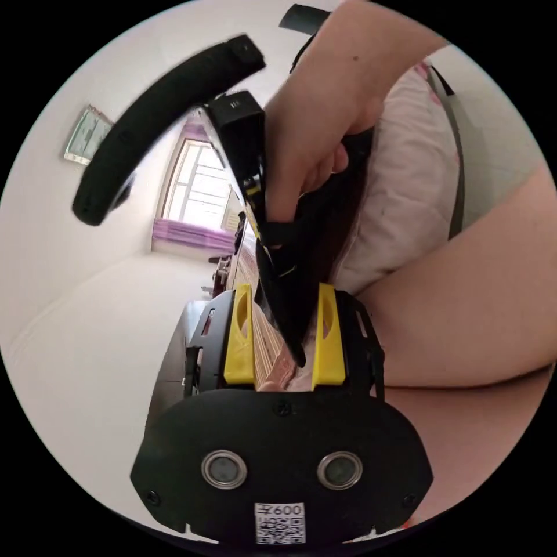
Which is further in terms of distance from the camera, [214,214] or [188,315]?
[214,214]

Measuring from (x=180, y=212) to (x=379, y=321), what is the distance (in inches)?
229.08

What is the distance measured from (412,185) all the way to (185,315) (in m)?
2.759

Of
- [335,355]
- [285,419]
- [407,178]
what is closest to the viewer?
[285,419]

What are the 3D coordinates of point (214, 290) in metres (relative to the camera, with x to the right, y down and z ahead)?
(-1.316, 0.153, 2.992)

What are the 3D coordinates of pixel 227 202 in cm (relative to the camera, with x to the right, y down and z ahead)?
(-170.6, -246.1, 452.2)

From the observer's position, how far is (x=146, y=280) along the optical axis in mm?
2845

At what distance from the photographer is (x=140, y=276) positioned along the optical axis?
2.864 metres

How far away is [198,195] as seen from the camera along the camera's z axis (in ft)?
14.199

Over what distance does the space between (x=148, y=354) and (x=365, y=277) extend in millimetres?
2280

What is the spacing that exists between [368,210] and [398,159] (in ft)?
0.290

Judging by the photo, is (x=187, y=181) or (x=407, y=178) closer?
(x=407, y=178)

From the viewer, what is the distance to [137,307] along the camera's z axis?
6.728 feet

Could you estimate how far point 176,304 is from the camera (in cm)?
254.9

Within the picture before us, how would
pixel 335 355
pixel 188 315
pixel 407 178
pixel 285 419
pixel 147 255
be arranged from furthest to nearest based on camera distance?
1. pixel 147 255
2. pixel 188 315
3. pixel 407 178
4. pixel 335 355
5. pixel 285 419

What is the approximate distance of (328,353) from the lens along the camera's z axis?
0.238ft

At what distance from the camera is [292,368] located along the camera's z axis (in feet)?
0.851

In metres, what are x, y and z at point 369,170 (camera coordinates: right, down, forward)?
(0.113, -0.146, 0.165)

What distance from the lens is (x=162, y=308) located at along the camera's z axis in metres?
2.313

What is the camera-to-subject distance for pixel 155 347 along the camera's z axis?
158.4cm

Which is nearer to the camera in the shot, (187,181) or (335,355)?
(335,355)

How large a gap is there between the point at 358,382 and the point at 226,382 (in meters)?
0.058

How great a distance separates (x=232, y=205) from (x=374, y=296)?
5.257 meters
